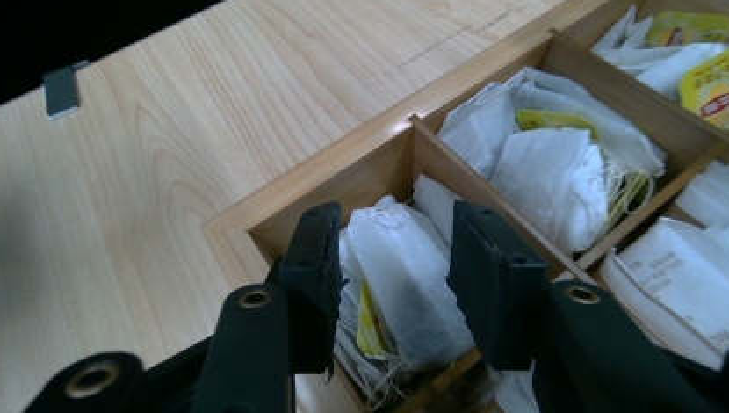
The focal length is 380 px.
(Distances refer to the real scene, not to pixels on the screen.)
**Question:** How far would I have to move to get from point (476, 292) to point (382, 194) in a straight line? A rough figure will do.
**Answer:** My estimate is 0.08 m.

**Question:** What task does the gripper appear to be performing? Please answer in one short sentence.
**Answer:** The gripper appears to be reaching into a compartment of a wooden box to pick up a tea bag.

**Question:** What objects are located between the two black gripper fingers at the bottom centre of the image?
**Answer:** White tea bags

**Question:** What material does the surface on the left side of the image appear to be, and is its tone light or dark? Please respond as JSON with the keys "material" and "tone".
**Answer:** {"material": "wood", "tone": "light"}

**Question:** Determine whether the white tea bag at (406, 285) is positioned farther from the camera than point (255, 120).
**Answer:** Nope

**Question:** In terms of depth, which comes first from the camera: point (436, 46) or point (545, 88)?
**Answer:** The nearer one is point (545, 88).

